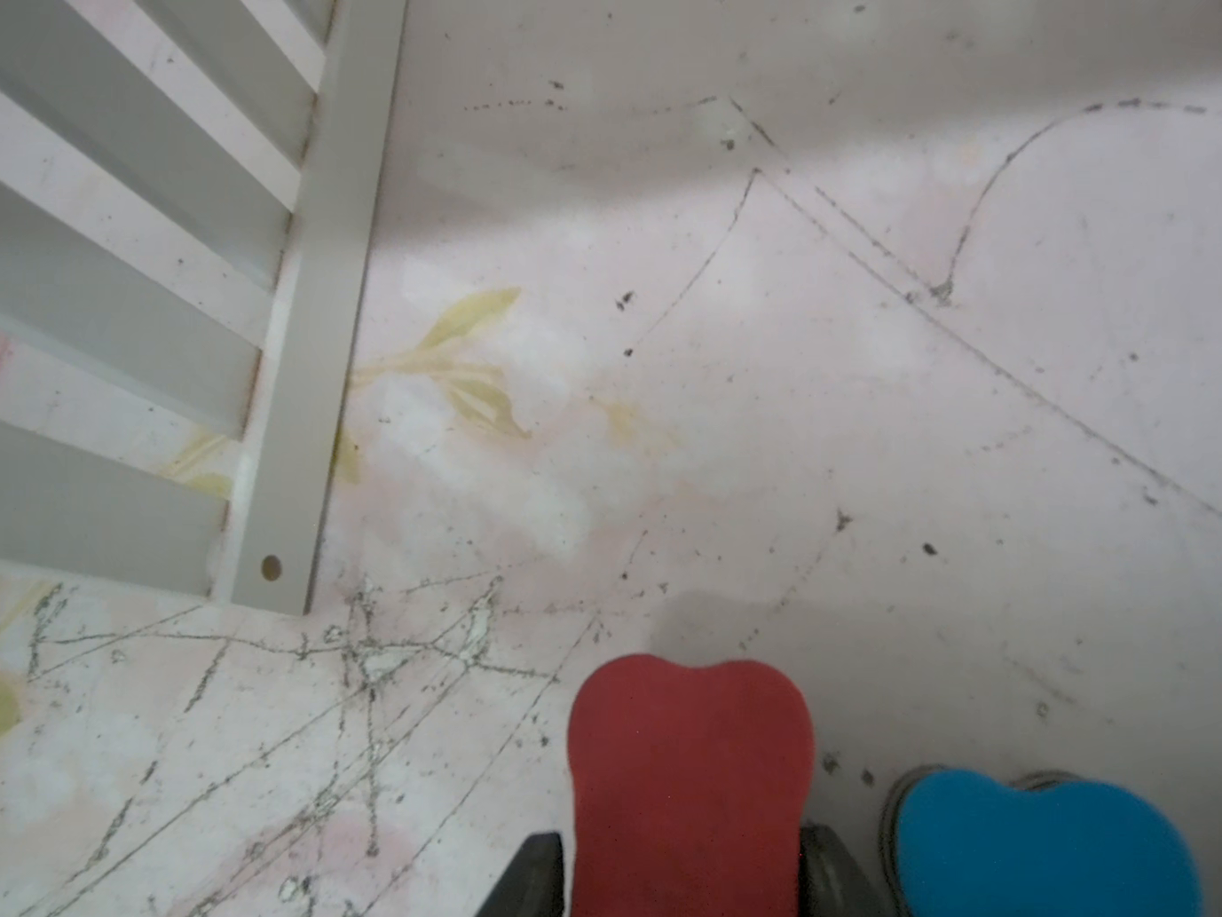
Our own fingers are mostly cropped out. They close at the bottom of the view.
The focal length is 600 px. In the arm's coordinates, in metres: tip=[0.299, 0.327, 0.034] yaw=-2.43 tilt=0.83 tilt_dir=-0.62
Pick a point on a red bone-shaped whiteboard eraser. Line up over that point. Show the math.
Red bone-shaped whiteboard eraser: at (688, 738)
Spot straight below the gripper: (673, 862)
Error right in the image: about 0.004 m
Error up in the image: about 0.017 m
Image right, in the arm's axes = (cos(yaw), sin(yaw)) = (cos(-2.43), sin(-2.43)) = (-0.757, -0.653)
Image up, in the arm's axes = (-sin(yaw), cos(yaw)) = (0.653, -0.757)
Move = error right * image right + error up * image up = 0.004 * (-0.757, -0.653) + 0.017 * (0.653, -0.757) = (0.008, -0.015) m
Goal = tip + move = (0.299, 0.327) + (0.008, -0.015) = (0.307, 0.312) m
Length of the move = sqrt(0.008^2 + (-0.015)^2) = 0.017 m
Lined up already (within 0.02 m)? 0.017 < 0.02, so yes
